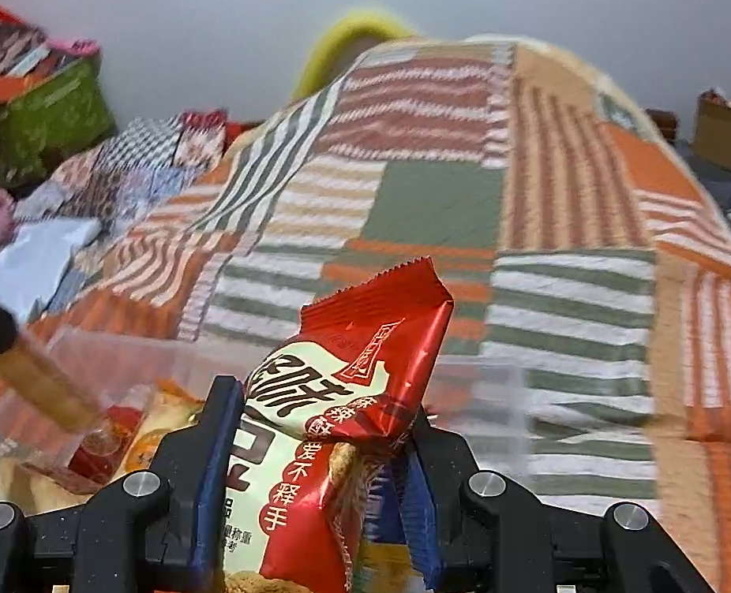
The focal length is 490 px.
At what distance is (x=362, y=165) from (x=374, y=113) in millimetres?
86

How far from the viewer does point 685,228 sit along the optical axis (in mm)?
341

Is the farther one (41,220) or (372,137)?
(41,220)

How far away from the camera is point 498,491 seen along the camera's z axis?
0.08m

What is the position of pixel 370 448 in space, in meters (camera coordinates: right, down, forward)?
(0.001, 0.030, 0.092)

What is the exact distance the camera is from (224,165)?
0.54 metres

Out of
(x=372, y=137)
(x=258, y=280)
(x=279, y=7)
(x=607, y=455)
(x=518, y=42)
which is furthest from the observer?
(x=279, y=7)

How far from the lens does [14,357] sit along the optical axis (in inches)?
6.25

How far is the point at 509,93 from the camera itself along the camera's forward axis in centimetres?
48.8

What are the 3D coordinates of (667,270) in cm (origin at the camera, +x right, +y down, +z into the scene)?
(22.7, -1.6, 31.5)

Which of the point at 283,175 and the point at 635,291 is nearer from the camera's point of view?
the point at 635,291

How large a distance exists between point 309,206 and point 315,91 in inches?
46.32

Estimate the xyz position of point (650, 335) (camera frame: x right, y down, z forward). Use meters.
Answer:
(0.201, 0.029, 0.301)

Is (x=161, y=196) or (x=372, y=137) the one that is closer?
(x=372, y=137)

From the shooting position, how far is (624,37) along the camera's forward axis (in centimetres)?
115.8

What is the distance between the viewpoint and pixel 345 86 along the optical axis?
55.2cm

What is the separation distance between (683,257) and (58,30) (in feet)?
6.62

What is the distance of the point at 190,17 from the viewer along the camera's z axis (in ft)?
4.39

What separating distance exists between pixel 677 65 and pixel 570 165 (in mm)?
1241

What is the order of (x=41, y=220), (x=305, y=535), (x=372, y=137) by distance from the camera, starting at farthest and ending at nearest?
(x=41, y=220), (x=372, y=137), (x=305, y=535)

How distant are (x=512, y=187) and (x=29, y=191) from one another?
4.910ft

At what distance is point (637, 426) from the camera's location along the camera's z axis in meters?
0.27
